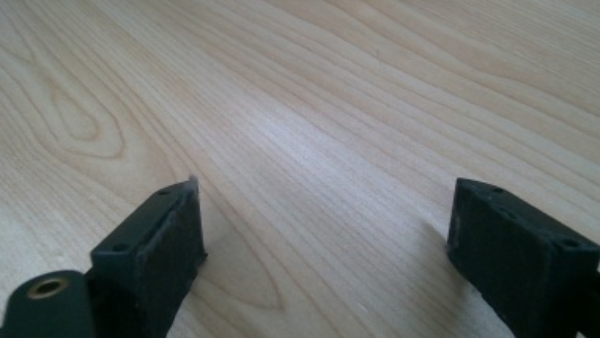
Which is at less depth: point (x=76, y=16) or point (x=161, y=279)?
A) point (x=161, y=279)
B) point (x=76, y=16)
A
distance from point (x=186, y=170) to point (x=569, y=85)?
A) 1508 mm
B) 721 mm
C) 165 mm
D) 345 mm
C
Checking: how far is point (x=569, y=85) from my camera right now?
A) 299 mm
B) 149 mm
B
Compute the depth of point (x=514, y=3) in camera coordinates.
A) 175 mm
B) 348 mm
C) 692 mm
A
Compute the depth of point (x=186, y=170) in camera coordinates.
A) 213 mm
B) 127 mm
B
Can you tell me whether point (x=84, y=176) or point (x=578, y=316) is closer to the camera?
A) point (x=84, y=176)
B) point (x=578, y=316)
B
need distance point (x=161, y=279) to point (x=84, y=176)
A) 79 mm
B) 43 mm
A
